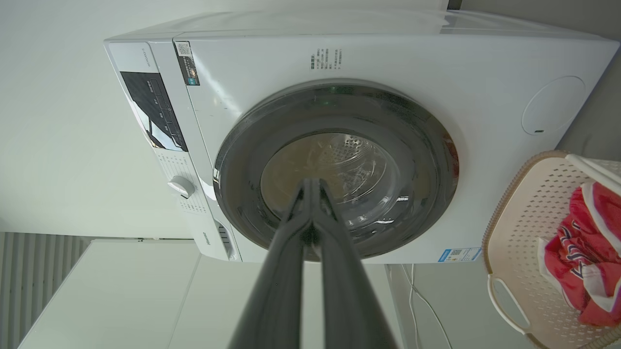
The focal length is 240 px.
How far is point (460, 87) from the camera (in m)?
0.38
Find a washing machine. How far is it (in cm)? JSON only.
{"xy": [400, 103], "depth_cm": 36.1}
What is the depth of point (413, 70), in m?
0.37
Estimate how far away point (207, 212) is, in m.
0.58
